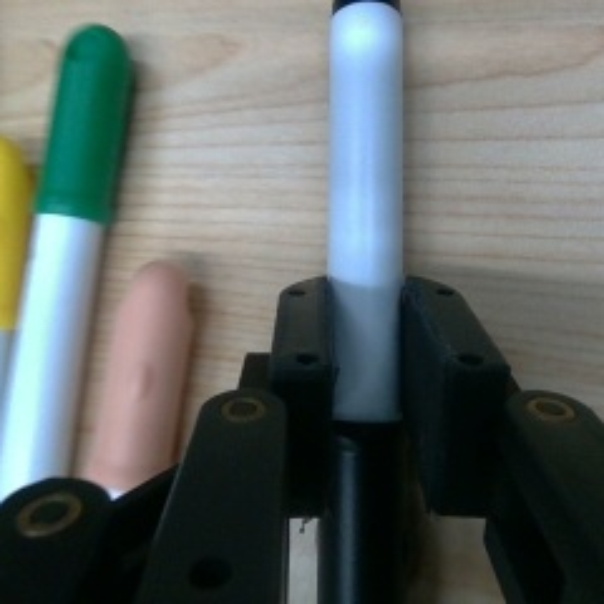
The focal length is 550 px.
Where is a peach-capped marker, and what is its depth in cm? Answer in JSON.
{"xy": [132, 446], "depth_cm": 11.3}
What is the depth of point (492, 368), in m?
0.069
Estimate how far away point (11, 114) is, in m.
0.146
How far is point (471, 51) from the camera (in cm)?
11.7
